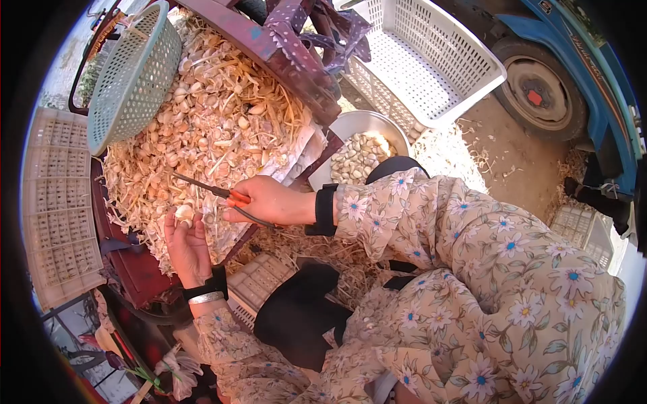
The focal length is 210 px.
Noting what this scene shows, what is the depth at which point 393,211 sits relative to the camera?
8.74 inches

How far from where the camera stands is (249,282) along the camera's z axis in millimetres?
576

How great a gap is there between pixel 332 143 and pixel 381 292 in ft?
0.914

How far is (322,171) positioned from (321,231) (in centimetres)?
42.6

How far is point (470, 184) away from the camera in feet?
2.191

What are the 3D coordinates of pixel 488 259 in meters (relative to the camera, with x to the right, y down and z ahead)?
(0.124, 0.044, 0.131)

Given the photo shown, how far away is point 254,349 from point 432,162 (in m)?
0.724

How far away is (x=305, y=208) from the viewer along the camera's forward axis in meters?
0.253

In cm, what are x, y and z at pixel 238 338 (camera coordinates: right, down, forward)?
(-15.3, 20.8, 24.7)

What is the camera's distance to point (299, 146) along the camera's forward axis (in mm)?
326

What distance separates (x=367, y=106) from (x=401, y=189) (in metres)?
0.618

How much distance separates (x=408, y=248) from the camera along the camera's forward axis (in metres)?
0.236

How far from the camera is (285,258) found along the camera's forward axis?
75.4 centimetres

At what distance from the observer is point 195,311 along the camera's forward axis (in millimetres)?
241

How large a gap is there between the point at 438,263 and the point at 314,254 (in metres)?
0.560

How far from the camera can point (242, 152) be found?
1.183ft

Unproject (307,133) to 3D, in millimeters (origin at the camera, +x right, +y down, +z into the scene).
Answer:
(-45, -113, 309)

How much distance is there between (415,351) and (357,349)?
0.112m
